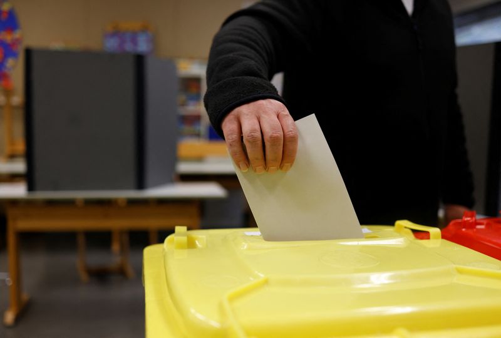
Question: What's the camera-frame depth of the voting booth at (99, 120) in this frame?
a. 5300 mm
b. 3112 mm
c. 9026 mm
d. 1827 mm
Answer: b. 3112 mm

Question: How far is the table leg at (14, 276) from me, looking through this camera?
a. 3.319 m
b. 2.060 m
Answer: a. 3.319 m

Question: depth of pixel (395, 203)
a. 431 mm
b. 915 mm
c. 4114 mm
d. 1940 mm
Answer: d. 1940 mm

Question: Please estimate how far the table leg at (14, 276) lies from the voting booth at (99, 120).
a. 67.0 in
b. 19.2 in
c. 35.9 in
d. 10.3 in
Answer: c. 35.9 in

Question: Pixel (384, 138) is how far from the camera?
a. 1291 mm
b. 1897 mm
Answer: b. 1897 mm

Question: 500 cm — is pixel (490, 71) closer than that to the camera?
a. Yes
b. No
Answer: a. Yes

